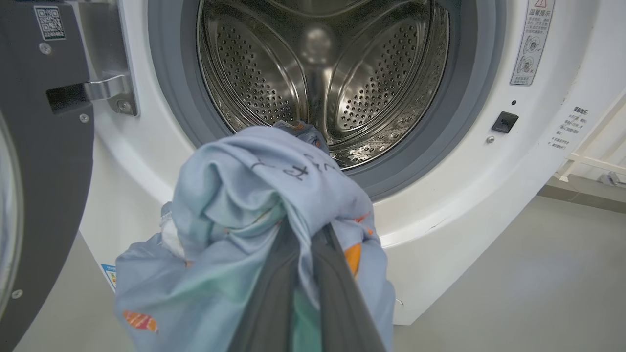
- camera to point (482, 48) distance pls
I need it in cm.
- 20.7 centimetres
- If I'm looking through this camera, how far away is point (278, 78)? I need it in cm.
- 54.4 centimetres
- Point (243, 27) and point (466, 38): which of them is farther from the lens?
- Point (243, 27)
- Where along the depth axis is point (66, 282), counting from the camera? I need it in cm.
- 44.0 centimetres
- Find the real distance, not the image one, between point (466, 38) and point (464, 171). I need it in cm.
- 14.9 centimetres
